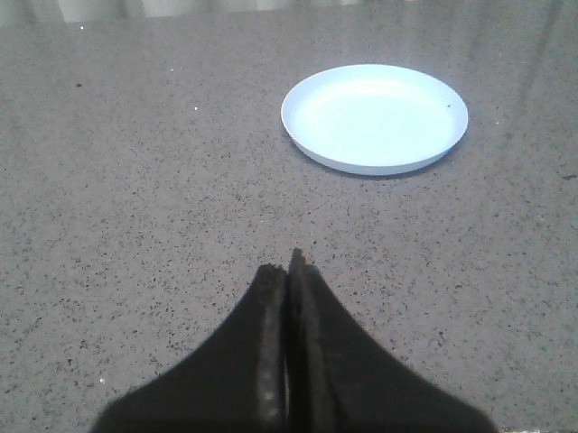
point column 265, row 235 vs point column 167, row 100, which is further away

Point column 167, row 100

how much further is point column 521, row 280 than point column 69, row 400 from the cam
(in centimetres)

About 4.5 cm

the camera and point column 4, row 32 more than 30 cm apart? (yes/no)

Yes

